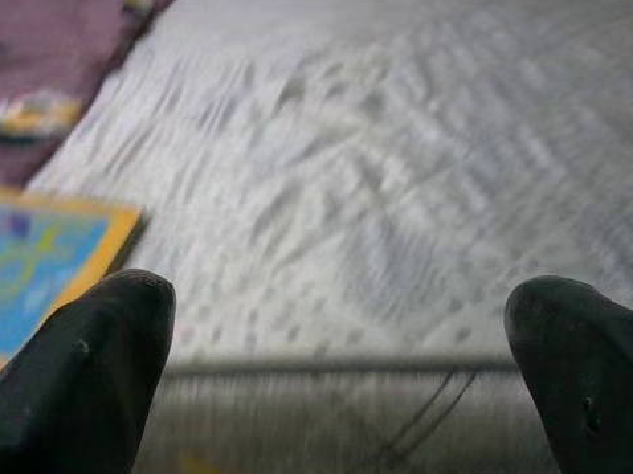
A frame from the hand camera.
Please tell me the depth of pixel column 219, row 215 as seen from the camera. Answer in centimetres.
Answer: 37.9 centimetres
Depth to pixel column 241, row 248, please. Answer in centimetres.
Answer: 34.2 centimetres
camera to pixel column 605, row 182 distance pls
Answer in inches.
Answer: 15.0 inches
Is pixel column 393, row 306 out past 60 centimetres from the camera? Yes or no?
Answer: no
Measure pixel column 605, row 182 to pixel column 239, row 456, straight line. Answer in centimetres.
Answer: 30.8 centimetres
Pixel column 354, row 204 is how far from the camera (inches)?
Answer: 14.8 inches
